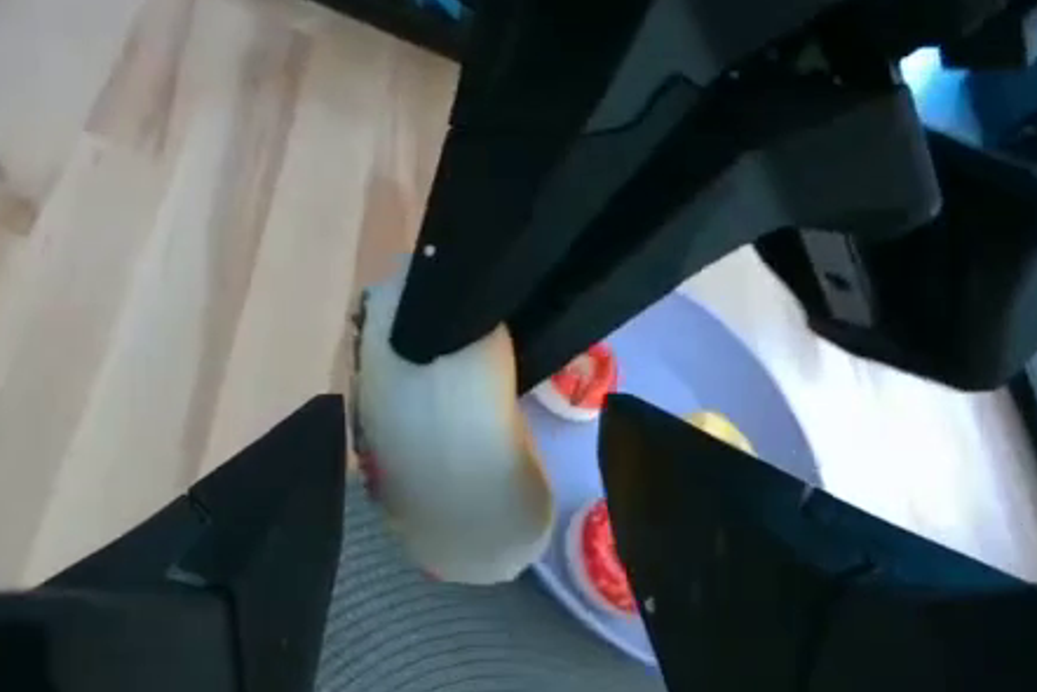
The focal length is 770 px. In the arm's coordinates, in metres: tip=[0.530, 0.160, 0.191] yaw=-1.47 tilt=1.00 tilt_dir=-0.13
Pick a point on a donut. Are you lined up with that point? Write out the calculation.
Donut: at (453, 472)
Going straight down, the gripper lands at: (491, 438)
Offset right in the picture ≈ -0.006 m
Offset up in the picture ≈ -0.005 m
Picture right, in the arm's axes = (cos(yaw), sin(yaw)) = (cos(-1.47), sin(-1.47)) = (0.101, -0.995)
Picture up, in the arm's axes = (-sin(yaw), cos(yaw)) = (0.995, 0.101)
Move = offset right × picture right + offset up × picture up = -0.006 × (0.101, -0.995) + (-0.005) × (0.995, 0.101) = (-0.006, 0.005) m
Goal = tip + move = (0.530, 0.160) + (-0.006, 0.005) = (0.524, 0.165) m
Distance to move = √((-0.006)² + 0.005²) = 0.008 m
Lined up (within 0.02 m)? 0.008 < 0.02, so yes
